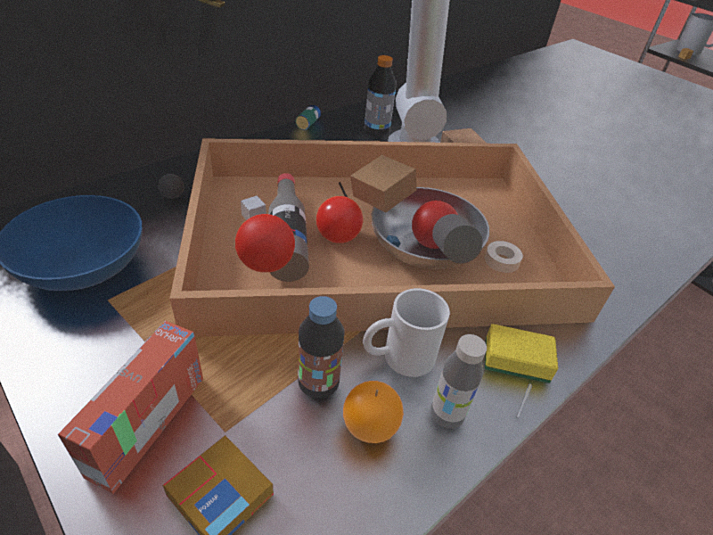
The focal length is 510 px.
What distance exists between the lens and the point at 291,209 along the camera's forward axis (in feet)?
2.660

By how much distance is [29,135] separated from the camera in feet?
2.979

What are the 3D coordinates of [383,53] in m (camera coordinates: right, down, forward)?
(0.072, -0.566, 1.359)

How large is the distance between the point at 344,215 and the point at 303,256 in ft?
0.340

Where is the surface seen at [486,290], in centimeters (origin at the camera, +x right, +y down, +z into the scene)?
(17.5, 3.1, 69.3)

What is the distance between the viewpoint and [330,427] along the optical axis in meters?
0.606

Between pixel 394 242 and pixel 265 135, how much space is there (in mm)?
470

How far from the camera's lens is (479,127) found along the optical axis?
1.218 meters

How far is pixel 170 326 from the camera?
1.906 ft

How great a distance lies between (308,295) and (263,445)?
0.618ft

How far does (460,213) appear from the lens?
887 millimetres

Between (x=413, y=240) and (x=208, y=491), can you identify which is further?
(x=413, y=240)

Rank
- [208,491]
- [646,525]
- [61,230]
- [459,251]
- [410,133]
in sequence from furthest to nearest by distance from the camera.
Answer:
[646,525] → [410,133] → [61,230] → [459,251] → [208,491]

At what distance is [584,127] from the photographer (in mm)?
1262

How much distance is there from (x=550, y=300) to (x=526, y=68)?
1057mm

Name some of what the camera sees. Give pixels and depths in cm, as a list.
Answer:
- bottle (381, 98): 108.9 cm
- battery (307, 117): 112.0 cm
- ball (171, 185): 88.2 cm

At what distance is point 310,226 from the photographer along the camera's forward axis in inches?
34.58

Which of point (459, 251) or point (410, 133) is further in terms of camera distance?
point (410, 133)
